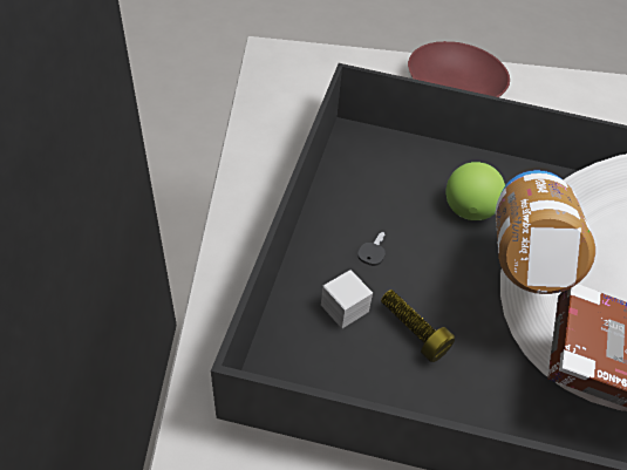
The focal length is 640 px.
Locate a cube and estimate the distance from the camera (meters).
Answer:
(346, 299), 0.559 meters

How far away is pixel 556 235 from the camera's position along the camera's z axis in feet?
1.564

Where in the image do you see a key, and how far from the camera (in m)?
[372,252], 0.631 m

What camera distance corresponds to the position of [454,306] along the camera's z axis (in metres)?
0.598

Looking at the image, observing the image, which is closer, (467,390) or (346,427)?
(346,427)

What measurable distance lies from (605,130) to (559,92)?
174mm

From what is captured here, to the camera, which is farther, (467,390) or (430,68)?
(430,68)

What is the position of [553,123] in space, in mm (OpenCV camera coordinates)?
(268, -124, 697)

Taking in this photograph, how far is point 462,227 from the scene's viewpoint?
664 mm

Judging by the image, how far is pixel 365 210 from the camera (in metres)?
0.673

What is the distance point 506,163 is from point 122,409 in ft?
2.347

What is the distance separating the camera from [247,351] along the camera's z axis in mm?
554

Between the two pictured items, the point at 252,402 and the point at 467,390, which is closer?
the point at 252,402

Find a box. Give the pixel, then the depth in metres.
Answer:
[614,351], 0.476 metres

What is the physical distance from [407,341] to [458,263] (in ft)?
0.360

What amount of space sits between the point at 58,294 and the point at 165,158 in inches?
42.69

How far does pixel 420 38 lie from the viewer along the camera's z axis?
227.9cm

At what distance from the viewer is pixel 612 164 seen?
624 millimetres

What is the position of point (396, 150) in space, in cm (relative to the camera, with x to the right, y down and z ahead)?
(9.6, -9.8, 73.8)

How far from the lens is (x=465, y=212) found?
645 mm
